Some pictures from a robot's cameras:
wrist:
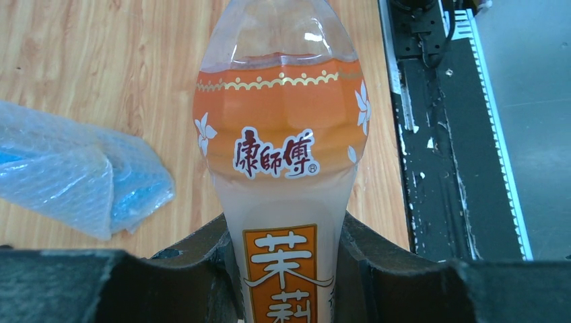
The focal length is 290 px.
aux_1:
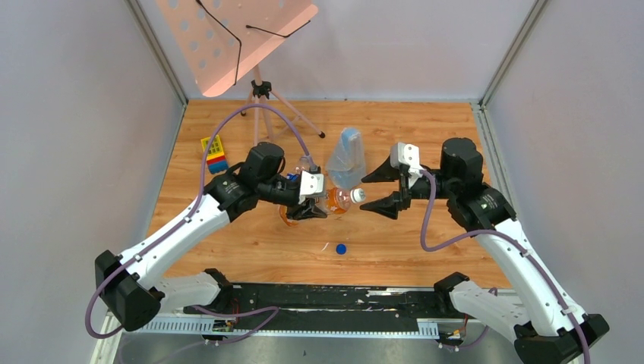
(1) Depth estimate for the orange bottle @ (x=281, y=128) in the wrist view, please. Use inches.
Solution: 2.7 inches
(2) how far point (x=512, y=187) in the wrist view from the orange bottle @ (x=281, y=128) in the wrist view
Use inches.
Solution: 15.5 inches
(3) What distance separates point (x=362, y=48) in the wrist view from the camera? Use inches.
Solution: 16.5 inches
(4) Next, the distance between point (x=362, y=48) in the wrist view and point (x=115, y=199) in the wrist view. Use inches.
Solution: 14.9 inches
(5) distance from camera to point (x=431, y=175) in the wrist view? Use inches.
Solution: 14.4 inches
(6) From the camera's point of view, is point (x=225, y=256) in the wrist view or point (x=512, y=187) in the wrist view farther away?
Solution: point (x=512, y=187) in the wrist view
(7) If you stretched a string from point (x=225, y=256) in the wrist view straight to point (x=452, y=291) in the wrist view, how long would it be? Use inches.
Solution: 2.3 inches
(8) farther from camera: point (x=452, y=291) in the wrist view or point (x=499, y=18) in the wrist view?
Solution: point (x=499, y=18) in the wrist view
